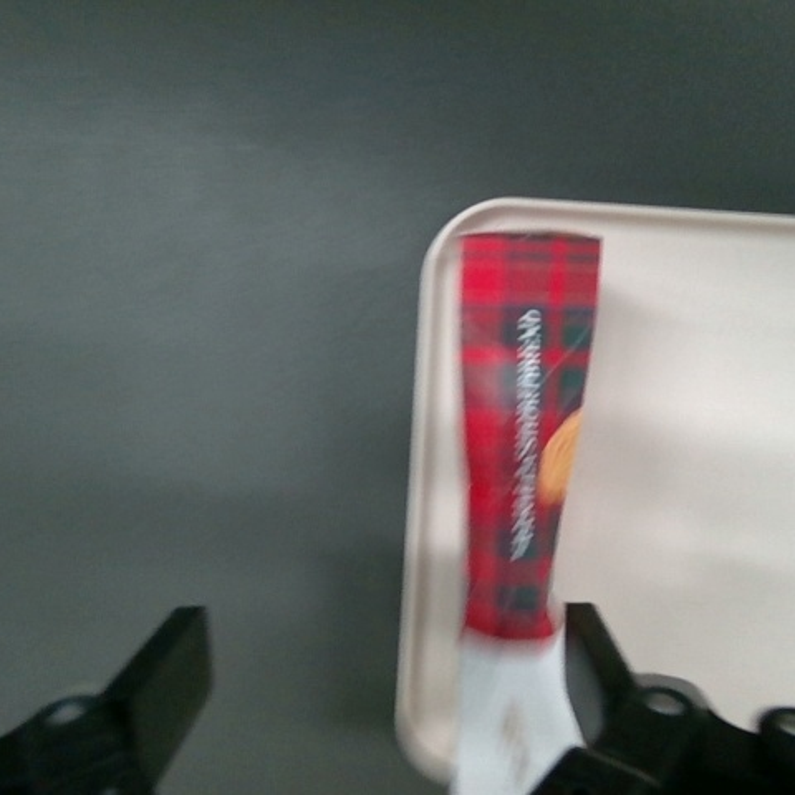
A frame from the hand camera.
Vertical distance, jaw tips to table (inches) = 5.3
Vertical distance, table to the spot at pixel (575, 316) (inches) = 3.5
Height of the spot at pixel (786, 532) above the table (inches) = 0.0
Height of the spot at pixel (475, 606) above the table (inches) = 3.3
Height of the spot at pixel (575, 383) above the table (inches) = 3.3
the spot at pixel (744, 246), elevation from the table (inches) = 0.0
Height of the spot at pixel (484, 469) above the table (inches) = 3.3
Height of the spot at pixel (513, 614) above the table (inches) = 3.5
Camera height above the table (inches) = 11.4
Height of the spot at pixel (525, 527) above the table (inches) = 3.5
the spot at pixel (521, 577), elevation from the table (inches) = 3.5
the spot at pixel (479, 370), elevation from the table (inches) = 3.3
